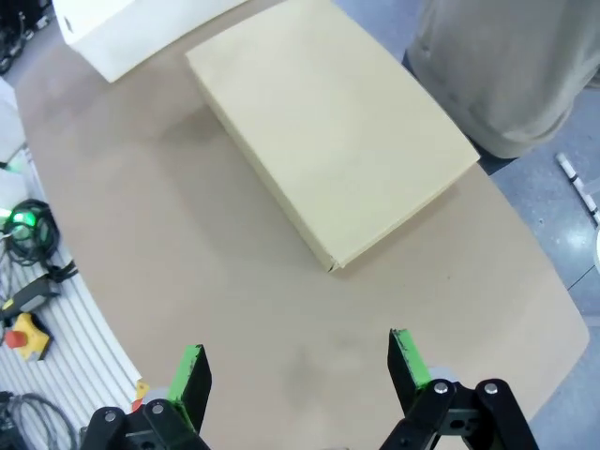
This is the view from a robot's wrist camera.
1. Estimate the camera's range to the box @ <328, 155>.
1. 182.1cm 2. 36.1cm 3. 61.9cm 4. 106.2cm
2
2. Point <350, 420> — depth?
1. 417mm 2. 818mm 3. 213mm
1
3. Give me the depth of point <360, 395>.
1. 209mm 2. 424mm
2
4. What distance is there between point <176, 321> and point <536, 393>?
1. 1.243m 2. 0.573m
2
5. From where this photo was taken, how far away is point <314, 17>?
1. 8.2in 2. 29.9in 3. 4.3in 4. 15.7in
4
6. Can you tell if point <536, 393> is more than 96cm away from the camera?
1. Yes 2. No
2
